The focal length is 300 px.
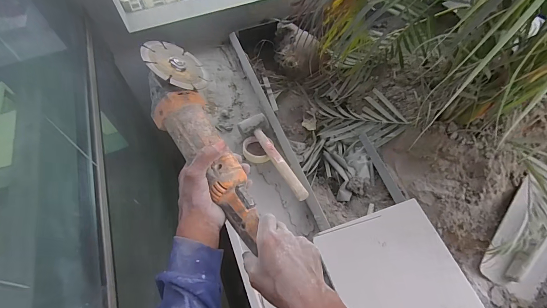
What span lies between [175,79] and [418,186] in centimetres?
69.5

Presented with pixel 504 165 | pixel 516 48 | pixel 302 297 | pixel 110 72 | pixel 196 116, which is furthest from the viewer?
pixel 110 72

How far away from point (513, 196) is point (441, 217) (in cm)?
19.0

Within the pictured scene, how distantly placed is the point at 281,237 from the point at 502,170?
2.305 feet

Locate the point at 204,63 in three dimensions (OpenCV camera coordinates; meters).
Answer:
(-0.238, -0.312, 1.035)

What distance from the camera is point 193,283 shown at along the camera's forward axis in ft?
1.191

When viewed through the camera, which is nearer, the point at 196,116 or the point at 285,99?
the point at 196,116

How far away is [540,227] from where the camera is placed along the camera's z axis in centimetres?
65.4

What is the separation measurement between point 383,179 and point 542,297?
0.447m

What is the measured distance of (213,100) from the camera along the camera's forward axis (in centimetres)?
94.4

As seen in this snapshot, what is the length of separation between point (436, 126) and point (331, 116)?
32.2 cm

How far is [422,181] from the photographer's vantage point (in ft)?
2.721

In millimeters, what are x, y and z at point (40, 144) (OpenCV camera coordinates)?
(-648, -26, 835)

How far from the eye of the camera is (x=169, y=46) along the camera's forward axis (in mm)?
492

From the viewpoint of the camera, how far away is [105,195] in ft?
2.019

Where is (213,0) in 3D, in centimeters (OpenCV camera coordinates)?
(-22.2, -56.3, 110.4)

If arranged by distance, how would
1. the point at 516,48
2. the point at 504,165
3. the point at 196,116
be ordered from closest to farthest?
the point at 196,116, the point at 516,48, the point at 504,165

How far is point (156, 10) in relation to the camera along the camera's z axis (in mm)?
1021

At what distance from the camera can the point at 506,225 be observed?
2.464 ft

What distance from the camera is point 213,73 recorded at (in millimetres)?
1009

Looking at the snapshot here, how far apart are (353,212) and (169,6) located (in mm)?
923

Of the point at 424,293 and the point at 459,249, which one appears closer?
the point at 424,293

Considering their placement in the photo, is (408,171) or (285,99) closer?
(408,171)
